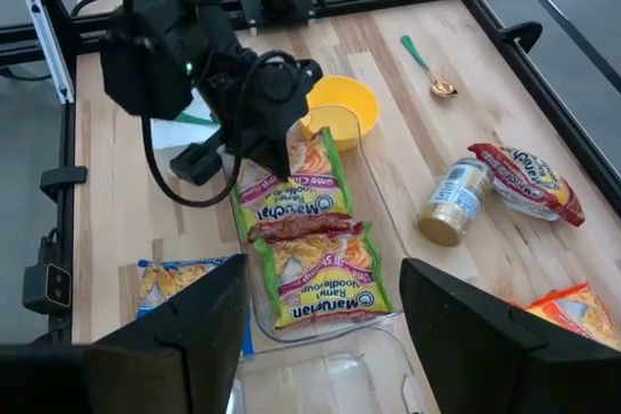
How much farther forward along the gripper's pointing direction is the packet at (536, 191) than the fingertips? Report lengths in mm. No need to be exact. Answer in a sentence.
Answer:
Along where the gripper points, the separation between its tips and the packet at (536, 191) is 326 millimetres.
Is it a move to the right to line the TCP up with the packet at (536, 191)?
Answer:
Yes
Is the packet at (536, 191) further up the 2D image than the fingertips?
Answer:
Yes.
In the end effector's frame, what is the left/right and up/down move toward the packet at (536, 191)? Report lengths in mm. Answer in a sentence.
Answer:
Move the gripper 280 millimetres to the right and 81 millimetres down.
